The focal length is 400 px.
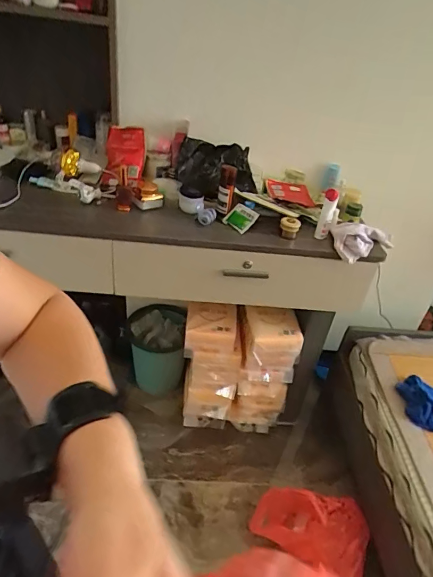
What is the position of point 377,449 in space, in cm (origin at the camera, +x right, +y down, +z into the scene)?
(43.9, 44.1, 109.8)

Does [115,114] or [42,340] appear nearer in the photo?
[42,340]

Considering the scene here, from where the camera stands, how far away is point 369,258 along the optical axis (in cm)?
102.8

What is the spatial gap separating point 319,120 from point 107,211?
57.8cm

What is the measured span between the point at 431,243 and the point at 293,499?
0.977m

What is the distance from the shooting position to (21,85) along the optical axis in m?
1.253

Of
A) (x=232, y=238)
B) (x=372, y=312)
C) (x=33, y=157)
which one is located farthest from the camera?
(x=372, y=312)

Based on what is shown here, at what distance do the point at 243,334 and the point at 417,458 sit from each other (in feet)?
1.854

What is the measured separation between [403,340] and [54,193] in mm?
1177

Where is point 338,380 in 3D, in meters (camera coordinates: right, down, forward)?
(0.530, 0.400, 1.754)

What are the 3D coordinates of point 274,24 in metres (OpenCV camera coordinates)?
(0.079, -0.361, 0.549)

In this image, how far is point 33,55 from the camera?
1.170m

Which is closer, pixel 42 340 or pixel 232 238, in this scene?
pixel 42 340

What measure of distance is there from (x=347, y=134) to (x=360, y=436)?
1287 millimetres

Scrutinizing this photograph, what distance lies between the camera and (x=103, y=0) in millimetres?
940

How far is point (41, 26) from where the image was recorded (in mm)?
1112

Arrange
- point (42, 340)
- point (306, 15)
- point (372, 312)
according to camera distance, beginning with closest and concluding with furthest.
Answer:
point (42, 340) < point (306, 15) < point (372, 312)

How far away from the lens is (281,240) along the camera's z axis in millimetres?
1033

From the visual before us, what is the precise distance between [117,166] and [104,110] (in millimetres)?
151

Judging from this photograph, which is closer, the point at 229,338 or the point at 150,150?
the point at 150,150

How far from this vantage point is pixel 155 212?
109.1 centimetres

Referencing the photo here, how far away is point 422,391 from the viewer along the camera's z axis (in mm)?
1133

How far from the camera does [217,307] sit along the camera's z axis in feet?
4.336
